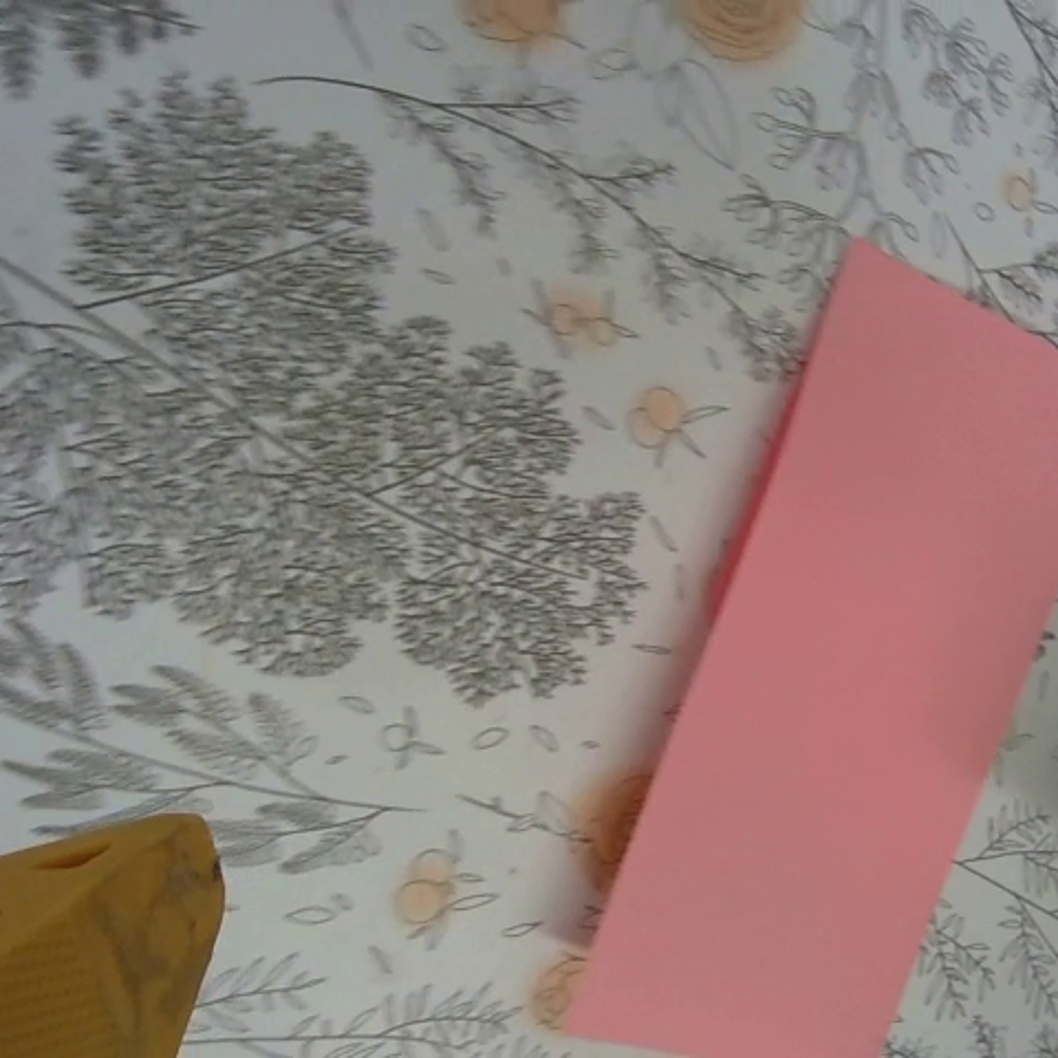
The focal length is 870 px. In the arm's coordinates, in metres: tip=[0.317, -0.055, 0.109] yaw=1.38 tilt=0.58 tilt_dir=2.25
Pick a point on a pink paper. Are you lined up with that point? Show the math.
Pink paper: at (942, 457)
Spot straight below the gripper: (463, 688)
Gap right in the picture ≈ 0.124 m
Gap up in the picture ≈ 0.051 m
Picture right, in the arm's axes = (cos(yaw), sin(yaw)) = (cos(1.38), sin(1.38)) = (0.190, 0.982)
Picture up, in the arm's axes = (-sin(yaw), cos(yaw)) = (-0.982, 0.190)
Move = gap right × picture right + gap up × picture up = 0.124 × (0.190, 0.982) + 0.051 × (-0.982, 0.190) = (-0.027, 0.131) m
Goal = tip + move = (0.317, -0.055) + (-0.027, 0.131) = (0.290, 0.076) m
Distance to move = √((-0.027)² + 0.131²) = 0.134 m
Lined up (within 0.02 m)? 0.134 ≥ 0.02, so no
